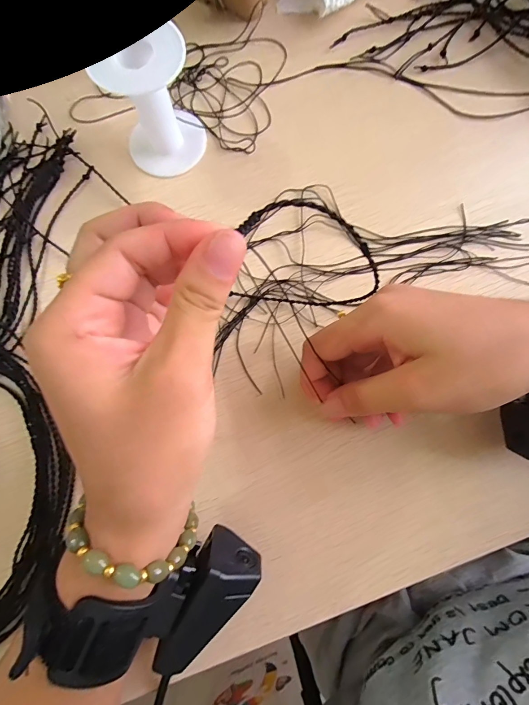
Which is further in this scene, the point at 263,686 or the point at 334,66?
the point at 263,686

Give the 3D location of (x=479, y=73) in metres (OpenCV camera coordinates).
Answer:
(0.167, -0.215, 0.276)

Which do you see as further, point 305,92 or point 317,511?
point 305,92

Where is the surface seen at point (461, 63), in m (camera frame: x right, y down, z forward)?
(0.154, -0.225, 0.279)

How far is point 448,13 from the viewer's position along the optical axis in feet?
0.936

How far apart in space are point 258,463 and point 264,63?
1.007 ft

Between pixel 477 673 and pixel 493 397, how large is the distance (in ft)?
0.532

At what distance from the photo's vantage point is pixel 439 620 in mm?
239

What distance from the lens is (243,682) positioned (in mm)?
719

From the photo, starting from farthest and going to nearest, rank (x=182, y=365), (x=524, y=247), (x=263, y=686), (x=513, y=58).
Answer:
(x=263, y=686)
(x=513, y=58)
(x=524, y=247)
(x=182, y=365)

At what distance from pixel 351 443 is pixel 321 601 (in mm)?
93

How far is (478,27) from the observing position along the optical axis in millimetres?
284

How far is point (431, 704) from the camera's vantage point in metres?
0.180

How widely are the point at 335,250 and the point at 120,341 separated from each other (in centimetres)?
17.3

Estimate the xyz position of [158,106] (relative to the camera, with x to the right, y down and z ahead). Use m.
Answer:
(-0.071, -0.165, 0.246)

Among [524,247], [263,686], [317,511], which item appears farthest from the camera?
[263,686]

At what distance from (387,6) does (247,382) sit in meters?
0.323

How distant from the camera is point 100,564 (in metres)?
0.126

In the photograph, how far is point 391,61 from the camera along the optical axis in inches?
11.06

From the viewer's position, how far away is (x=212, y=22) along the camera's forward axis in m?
0.298

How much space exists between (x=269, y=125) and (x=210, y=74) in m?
0.067

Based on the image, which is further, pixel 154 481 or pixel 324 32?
pixel 324 32

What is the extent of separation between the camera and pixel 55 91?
29.6 cm
